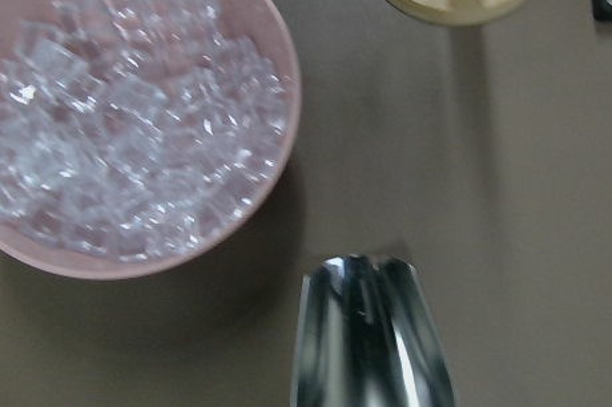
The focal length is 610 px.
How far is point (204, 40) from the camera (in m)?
0.386
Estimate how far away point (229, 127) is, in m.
0.379
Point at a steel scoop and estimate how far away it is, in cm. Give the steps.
Position in the image: (371, 390)
Opposite edges: (293, 381), (450, 381)
Size in the image = 450 - 293 = 157 px
Actual size ≈ 10.0 cm
Distance = focal length * actual size / size in the image = 610 * 10.0 / 157 = 38.9 cm
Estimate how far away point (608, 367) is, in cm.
40.7
